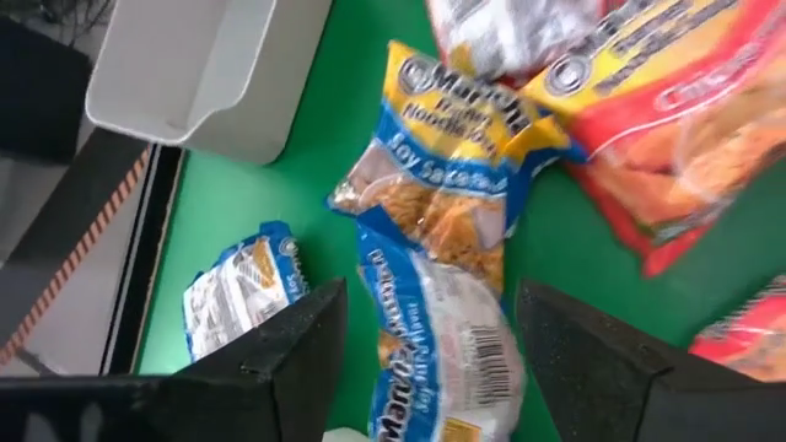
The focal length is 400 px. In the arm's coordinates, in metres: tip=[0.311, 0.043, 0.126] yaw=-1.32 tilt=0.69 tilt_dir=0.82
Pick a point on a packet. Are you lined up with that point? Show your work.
Packet: pixel (665, 92)
Spot straight below the gripper: (498, 302)
Error right in the image: about 0.080 m
Error up in the image: about 0.090 m
Image right, in the arm's axes = (cos(yaw), sin(yaw)) = (cos(-1.32), sin(-1.32)) = (0.248, -0.969)
Image up, in the arm's axes = (-sin(yaw), cos(yaw)) = (0.969, 0.248)
Move = error right * image right + error up * image up = 0.080 * (0.248, -0.969) + 0.090 * (0.969, 0.248) = (0.107, -0.055) m
Goal = tip + move = (0.311, 0.043) + (0.107, -0.055) = (0.418, -0.012) m
Length of the move = sqrt(0.107^2 + (-0.055)^2) = 0.120 m
Lined up (within 0.02 m)? 0.120 >= 0.02, so no
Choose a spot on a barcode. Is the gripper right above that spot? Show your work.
Barcode: pixel (493, 392)
Spot straight below the gripper: (498, 302)
Error right in the image: about -0.003 m
Error up in the image: about -0.040 m
Image right, in the arm's axes = (cos(yaw), sin(yaw)) = (cos(-1.32), sin(-1.32)) = (0.248, -0.969)
Image up, in the arm's axes = (-sin(yaw), cos(yaw)) = (0.969, 0.248)
Move = error right * image right + error up * image up = -0.003 * (0.248, -0.969) + (-0.040) * (0.969, 0.248) = (-0.040, -0.007) m
Goal = tip + move = (0.311, 0.043) + (-0.040, -0.007) = (0.271, 0.036) m
Length of the move = sqrt((-0.040)^2 + (-0.007)^2) = 0.041 m
Lined up (within 0.02 m)? 0.041 >= 0.02, so no
